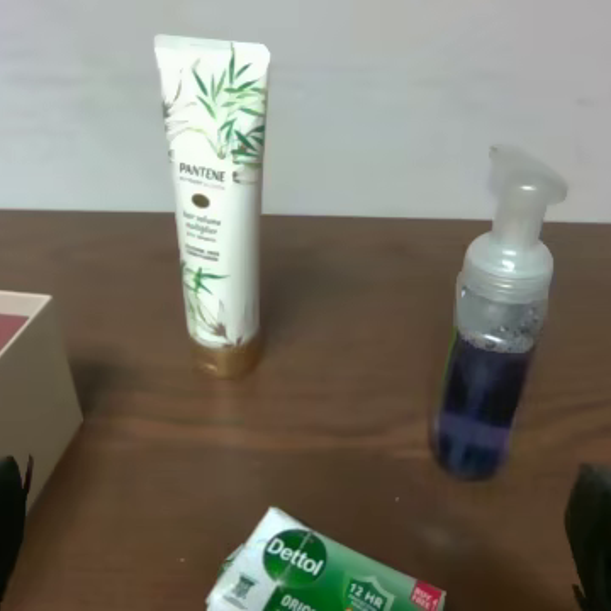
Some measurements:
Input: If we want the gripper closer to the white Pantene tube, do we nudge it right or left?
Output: left
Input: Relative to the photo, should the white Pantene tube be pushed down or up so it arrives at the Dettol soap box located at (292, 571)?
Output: down
